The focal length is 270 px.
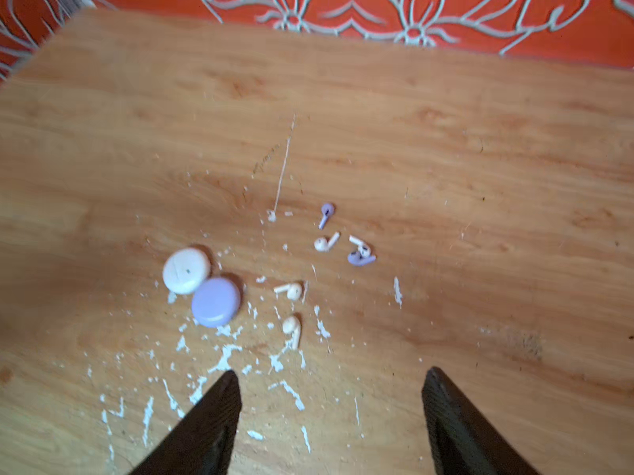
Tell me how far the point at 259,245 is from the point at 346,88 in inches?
11.00

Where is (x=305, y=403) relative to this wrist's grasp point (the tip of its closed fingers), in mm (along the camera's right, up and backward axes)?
(-15, -100, -164)

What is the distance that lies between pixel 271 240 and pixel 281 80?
0.275 metres

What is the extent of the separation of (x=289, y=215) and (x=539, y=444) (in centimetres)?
32.5

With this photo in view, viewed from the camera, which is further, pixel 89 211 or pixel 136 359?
pixel 89 211

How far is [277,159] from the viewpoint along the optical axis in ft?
1.248

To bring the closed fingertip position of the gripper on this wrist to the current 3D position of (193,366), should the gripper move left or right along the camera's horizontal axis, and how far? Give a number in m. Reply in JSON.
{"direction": "left", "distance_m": 0.129}

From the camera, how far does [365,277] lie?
0.301 meters

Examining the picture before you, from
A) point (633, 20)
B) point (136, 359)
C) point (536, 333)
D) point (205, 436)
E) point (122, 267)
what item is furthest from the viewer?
point (633, 20)

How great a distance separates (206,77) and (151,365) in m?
0.419

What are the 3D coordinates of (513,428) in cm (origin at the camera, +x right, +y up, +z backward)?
(17.8, -16.1, -23.4)

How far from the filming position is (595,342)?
0.252 meters

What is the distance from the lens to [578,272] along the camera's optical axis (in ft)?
0.916

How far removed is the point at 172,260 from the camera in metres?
0.311

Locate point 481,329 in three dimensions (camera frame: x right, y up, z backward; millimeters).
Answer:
(170, -88, -268)

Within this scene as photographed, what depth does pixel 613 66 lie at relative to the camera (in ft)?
1.355

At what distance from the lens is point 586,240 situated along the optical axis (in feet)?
0.956

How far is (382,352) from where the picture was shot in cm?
27.0

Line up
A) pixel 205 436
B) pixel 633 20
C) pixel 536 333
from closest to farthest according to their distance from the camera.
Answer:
pixel 205 436
pixel 536 333
pixel 633 20

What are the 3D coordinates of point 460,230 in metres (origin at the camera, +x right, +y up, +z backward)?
(0.174, 0.009, -0.312)

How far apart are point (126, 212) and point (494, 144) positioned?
0.508 meters

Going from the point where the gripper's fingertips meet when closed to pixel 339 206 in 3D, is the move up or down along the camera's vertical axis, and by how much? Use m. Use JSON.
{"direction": "up", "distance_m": 0.086}

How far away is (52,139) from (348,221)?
0.478m

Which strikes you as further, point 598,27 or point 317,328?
point 598,27

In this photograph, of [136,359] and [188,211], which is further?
[188,211]

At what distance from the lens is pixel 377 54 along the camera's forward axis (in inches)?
17.77

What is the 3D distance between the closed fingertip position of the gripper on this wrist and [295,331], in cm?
19.2
